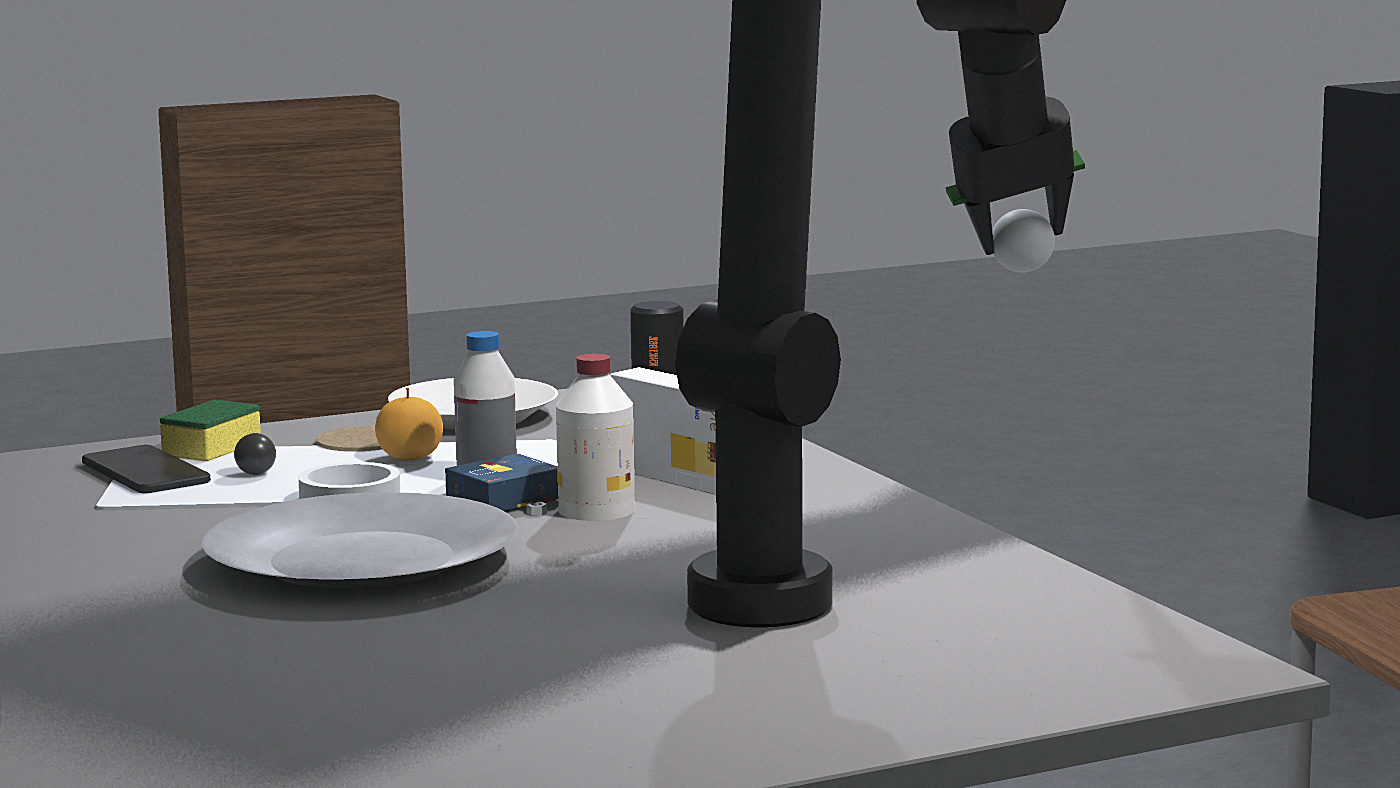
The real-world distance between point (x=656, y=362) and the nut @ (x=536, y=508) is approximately 0.30 m.
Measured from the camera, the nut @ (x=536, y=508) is 2.28 m away.
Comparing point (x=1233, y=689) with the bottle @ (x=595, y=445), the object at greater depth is the bottle @ (x=595, y=445).
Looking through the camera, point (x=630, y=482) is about 2.28 m away.
